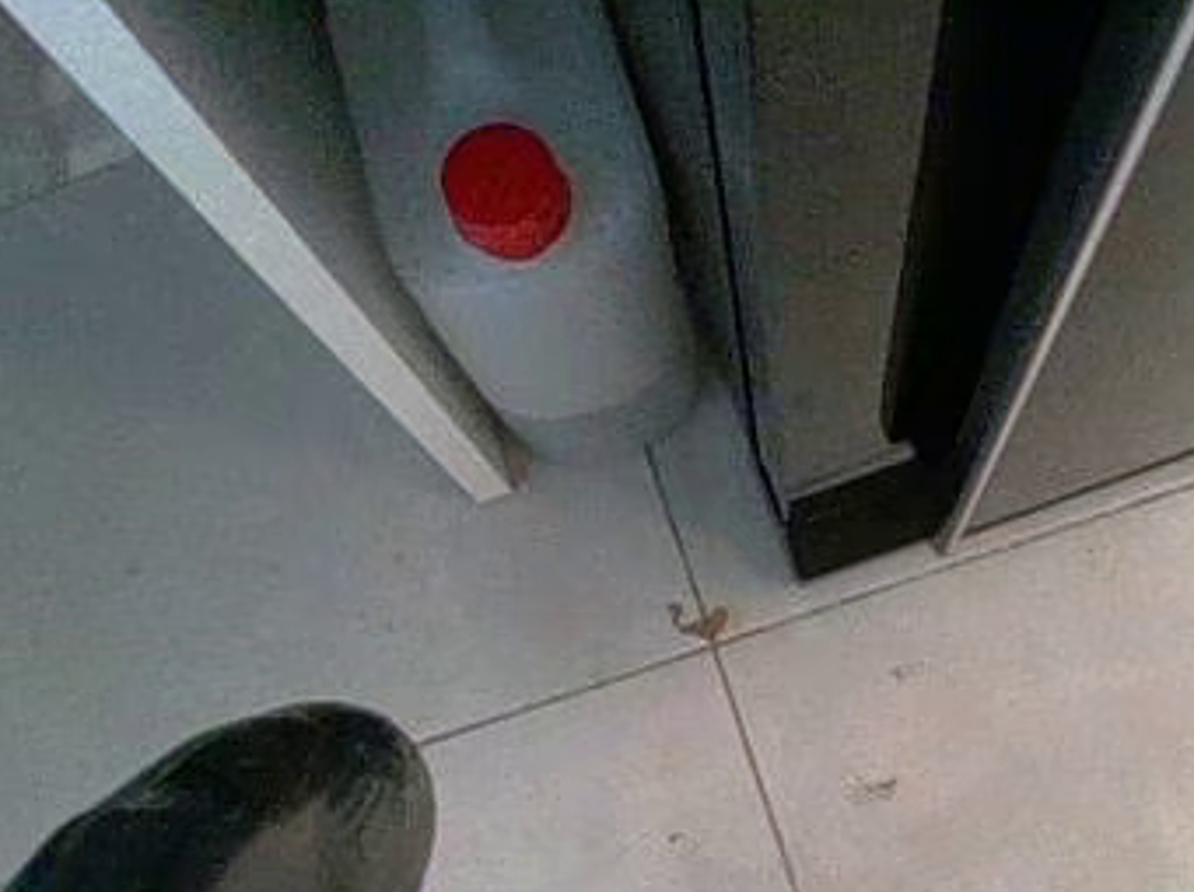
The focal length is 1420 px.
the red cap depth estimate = 19.4 inches
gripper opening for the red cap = 1.7 inches
